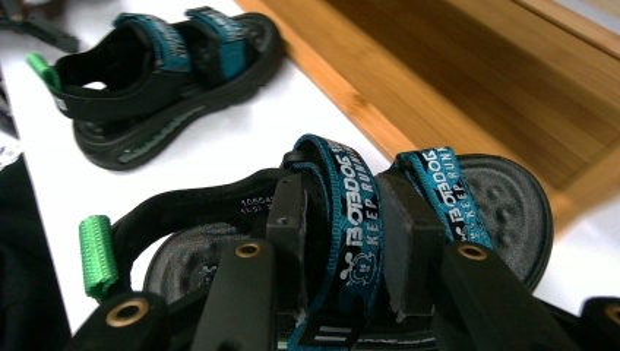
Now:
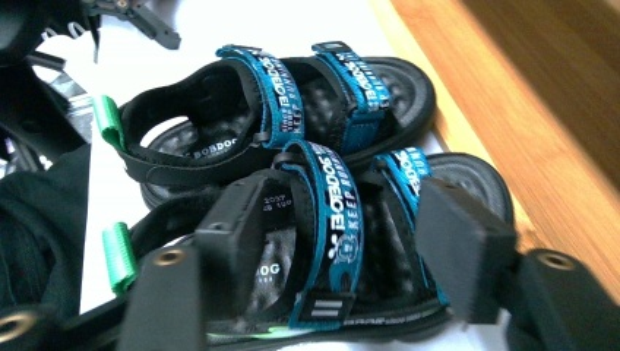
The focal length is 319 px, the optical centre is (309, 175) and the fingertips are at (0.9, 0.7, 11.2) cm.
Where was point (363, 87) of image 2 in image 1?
[222, 24]
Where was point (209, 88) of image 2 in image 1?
[116, 54]
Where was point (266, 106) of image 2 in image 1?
[157, 42]
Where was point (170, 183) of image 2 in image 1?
[100, 117]
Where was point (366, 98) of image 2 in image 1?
[225, 31]
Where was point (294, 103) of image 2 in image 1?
[176, 38]
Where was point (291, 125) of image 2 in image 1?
[177, 51]
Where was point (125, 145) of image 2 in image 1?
[61, 86]
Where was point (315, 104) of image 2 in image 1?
[195, 52]
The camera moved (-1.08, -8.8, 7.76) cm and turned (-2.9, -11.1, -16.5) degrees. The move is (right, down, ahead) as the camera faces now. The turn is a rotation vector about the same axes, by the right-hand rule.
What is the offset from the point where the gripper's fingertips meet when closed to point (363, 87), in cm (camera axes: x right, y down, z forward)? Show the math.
In image 1: (222, 24)
Lens distortion: small
Corrected for the turn = (222, 24) rotated by (2.9, 11.1, 16.5) degrees = (332, -3)
Disparity in y = -3 - 87 = -90 px
Pixels from centre = -3 - 175 = -178 px
Depth = (focal length * move down - pixels from centre * move ahead) / disparity = (319 * (-8.8) - (-178) * 7.76) / (-90) = (-2807.2 - (-1381.28)) / (-90) = -1425.92 / (-90) = 15.8 cm
Right of the camera = (x - centre x) * depth / focal length = (363 - 309) * 15.8 / 319 = 2.7 cm
Down from the camera = (y - centre y) * depth / focal length = (87 - 175) * 15.8 / 319 = -4.4 cm
From the fingertips = (right, down, depth) - fingertips = (2.7, -4.4, 15.8) - (0.9, 0.7, 11.2) = (1.8, -5.1, 4.6) cm
Between the fingers? no
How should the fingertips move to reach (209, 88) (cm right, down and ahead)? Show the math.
In image 1: (116, 54)
Lens distortion: small
Corrected for the turn = (116, 54) rotated by (2.9, 11.1, 16.5) degrees = (229, 7)
Disparity in y = 7 - 88 = -81 px
Pixels from centre = 7 - 175 = -168 px
Depth = (focal length * move down - pixels from centre * move ahead) / disparity = (319 * (-8.8) - (-168) * 7.76) / (-81) = (-2807.2 - (-1303.68)) / (-81) = -1503.52 / (-81) = 18.6 cm
Right of the camera = (x - centre x) * depth / focal length = (209 - 309) * 18.6 / 319 = -5.8 cm
Down from the camera = (y - centre y) * depth / focal length = (88 - 175) * 18.6 / 319 = -5.1 cm
From the fingertips = (right, down, depth) - fingertips = (-5.8, -5.1, 18.6) - (0.9, 0.7, 11.2) = (-6.7, -5.8, 7.4) cm
Between the fingers? no
